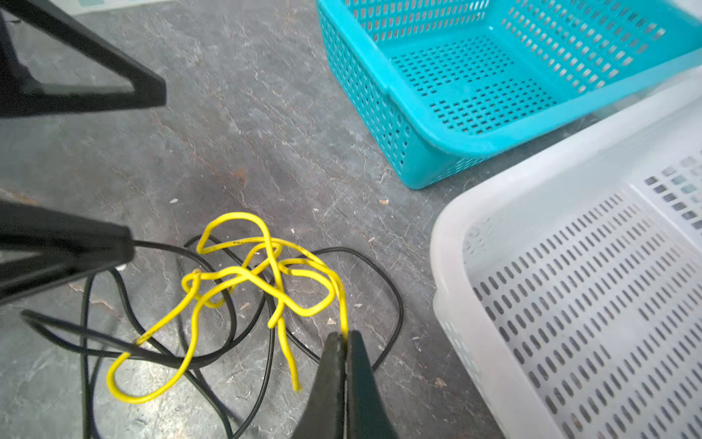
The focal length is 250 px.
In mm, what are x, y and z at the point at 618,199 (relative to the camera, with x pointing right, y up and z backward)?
(291, 10, -261)

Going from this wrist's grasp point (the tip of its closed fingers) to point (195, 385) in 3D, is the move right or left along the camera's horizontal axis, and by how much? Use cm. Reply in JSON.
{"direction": "left", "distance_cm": 9.7}

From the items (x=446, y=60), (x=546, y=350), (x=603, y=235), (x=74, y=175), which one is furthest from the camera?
(x=446, y=60)

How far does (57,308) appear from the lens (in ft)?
0.567

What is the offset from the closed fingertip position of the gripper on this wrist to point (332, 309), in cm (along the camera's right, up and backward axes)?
(-0.9, -2.2, -9.7)

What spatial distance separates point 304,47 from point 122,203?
10.58 inches

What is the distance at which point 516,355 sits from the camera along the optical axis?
0.185 metres

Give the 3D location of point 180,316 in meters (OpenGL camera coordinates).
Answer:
(-0.120, -0.073, -0.179)

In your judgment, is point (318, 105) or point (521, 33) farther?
point (521, 33)

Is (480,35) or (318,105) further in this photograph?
(480,35)

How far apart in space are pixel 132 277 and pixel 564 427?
325 mm

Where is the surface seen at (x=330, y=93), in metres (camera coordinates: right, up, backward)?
(-0.018, 0.131, -0.296)

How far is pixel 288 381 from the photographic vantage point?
16.9 cm

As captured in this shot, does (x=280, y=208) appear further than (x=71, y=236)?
Yes

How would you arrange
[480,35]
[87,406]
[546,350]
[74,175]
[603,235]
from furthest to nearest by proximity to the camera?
1. [480,35]
2. [603,235]
3. [74,175]
4. [546,350]
5. [87,406]

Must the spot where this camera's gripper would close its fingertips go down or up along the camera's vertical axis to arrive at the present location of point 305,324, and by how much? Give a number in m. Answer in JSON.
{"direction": "down", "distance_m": 0.031}

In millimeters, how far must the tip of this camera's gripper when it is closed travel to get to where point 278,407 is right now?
107

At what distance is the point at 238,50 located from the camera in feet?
1.025

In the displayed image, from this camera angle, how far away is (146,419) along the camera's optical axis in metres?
0.153

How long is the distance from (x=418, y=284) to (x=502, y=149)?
0.383 ft

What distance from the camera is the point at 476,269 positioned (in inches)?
8.07

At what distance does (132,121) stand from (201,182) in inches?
4.11

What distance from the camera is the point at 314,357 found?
6.90 inches

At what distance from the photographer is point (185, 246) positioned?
20.0cm

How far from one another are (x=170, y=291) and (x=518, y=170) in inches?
9.56

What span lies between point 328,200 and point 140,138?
19.3 cm

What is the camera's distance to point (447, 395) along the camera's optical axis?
0.175m
